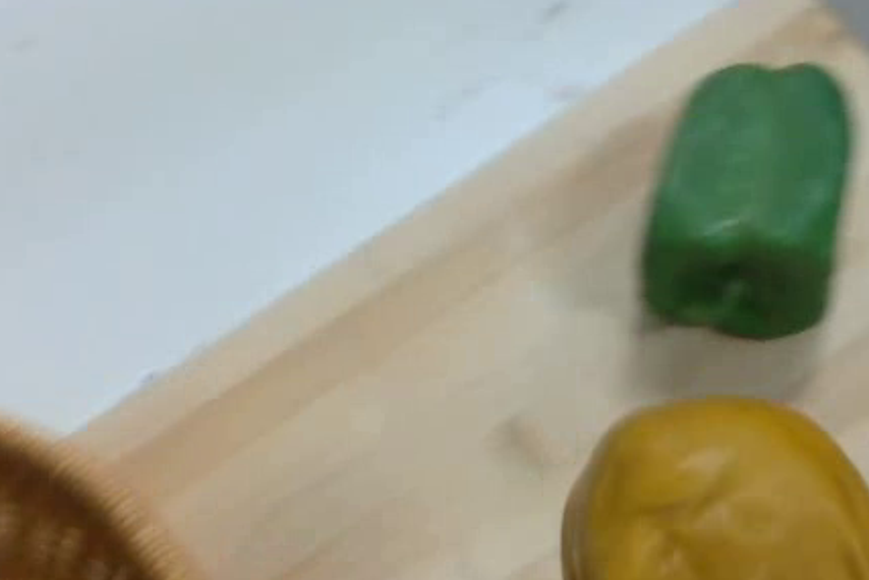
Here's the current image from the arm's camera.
Give me the longest visible dimension of the green pepper.
Tip to tip, the green pepper measures about 8.7 cm.
Is the green pepper's width under 10 cm?
Yes.
Along the viewing direction, how far away is the green pepper?
The distance between the lens and the green pepper is 38.1 cm.
Give me the range from the camera to the cutting board.
Relative to the camera, the cutting board sits at a depth of 44.4 cm.
Between the cutting board at (410, 444) and the green pepper at (749, 196), how far is it?
A straight line from the green pepper to the cutting board would be 14.8 cm long.
